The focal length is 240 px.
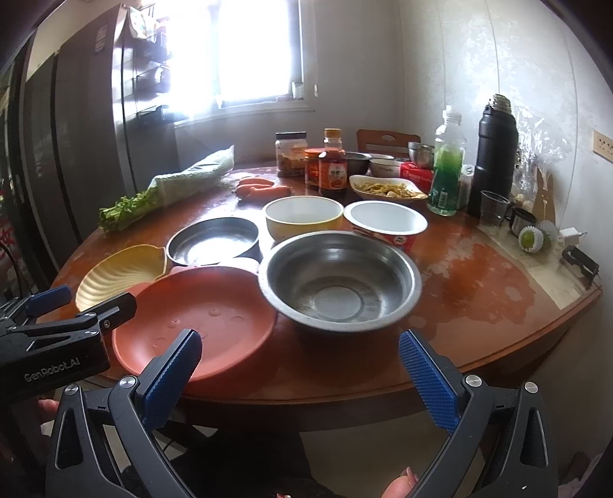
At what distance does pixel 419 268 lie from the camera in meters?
0.279

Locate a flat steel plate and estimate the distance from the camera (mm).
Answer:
(212, 241), 350 mm

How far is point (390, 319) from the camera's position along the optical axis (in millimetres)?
156

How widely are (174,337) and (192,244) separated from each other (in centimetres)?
18.8

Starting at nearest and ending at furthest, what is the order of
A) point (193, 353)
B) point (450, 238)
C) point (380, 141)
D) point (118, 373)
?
point (193, 353), point (118, 373), point (450, 238), point (380, 141)

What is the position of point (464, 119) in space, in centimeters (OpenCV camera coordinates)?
(76.9, -67.3, 76.9)

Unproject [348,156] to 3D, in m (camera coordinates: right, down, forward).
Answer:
(0.150, -0.344, 0.710)

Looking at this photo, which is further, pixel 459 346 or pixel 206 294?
pixel 206 294

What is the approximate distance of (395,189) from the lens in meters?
0.485

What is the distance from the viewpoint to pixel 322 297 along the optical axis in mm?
241

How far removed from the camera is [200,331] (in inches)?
7.70

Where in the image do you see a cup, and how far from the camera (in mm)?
[494, 208], 336 mm

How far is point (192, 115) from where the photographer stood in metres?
1.215

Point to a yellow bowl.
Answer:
[302,218]

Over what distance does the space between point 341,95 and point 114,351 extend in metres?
1.633

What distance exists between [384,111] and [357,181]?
121.3 centimetres

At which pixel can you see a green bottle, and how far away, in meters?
(446, 176), 0.387 meters

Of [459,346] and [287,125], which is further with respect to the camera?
[287,125]

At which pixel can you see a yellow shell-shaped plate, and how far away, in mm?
[118,272], 268 mm

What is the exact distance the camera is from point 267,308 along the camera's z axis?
197 mm

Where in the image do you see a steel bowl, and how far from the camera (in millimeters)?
[339, 279], 261 millimeters

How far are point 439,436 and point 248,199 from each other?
97.0cm

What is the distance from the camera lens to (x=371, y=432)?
24.52 inches
